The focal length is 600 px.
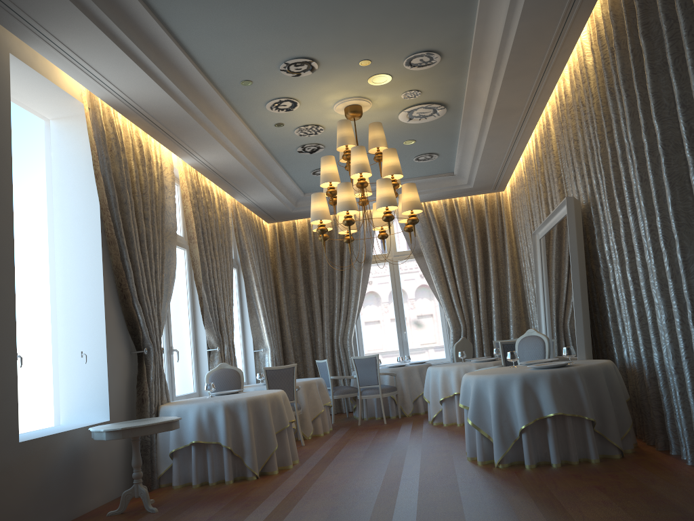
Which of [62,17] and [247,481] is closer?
[62,17]

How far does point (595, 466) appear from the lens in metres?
5.14

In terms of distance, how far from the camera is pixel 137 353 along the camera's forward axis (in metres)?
6.72

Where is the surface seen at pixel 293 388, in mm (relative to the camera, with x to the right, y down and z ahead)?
(-737, 1770, 8329)

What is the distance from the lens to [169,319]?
26.8 feet

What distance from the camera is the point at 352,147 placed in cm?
718

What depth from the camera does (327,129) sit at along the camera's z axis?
851 cm

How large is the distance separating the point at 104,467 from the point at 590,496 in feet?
14.5

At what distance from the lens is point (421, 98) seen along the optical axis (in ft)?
25.6

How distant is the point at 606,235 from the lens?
6430mm

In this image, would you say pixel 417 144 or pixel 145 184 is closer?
pixel 145 184

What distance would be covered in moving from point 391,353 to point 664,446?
13574 mm

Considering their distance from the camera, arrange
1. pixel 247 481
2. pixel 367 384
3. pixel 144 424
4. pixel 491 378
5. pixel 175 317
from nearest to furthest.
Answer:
1. pixel 144 424
2. pixel 491 378
3. pixel 247 481
4. pixel 175 317
5. pixel 367 384

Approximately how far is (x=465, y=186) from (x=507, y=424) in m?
6.82

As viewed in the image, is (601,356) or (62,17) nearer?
(62,17)

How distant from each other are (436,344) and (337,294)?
287 inches

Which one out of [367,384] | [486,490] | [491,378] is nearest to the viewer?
[486,490]

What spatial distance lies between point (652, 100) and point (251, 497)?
15.4 ft

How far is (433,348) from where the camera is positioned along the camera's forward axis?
1872cm

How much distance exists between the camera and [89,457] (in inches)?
222

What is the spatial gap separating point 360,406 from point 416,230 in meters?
4.11

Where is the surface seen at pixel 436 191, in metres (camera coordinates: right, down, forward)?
(1.74, -1.34, 11.72)

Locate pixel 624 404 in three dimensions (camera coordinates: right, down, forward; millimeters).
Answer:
(2578, 1338, 5583)
